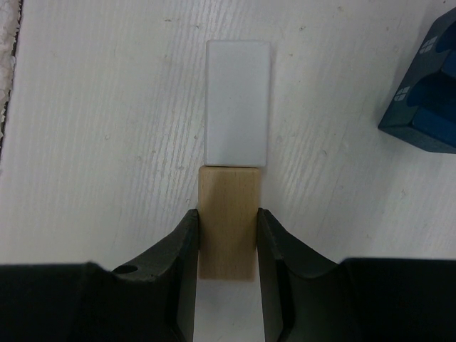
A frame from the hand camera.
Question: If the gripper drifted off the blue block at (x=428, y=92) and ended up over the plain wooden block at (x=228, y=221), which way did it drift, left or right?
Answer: left

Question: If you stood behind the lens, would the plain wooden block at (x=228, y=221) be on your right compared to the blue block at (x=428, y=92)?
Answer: no

